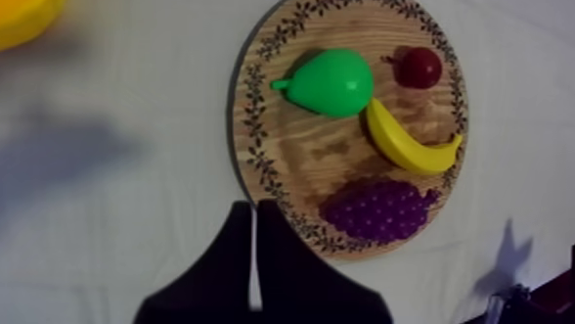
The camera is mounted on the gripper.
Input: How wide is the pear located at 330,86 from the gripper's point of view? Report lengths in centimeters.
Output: roughly 8.0 cm
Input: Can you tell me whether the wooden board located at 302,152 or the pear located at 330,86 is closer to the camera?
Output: Closer: the pear
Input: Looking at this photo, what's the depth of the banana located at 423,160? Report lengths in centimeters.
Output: Looks like 40.8 cm.
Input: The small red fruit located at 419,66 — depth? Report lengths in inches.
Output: Estimated at 15.8 in.
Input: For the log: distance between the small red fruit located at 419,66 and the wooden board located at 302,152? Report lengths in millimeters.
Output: approx 171 mm
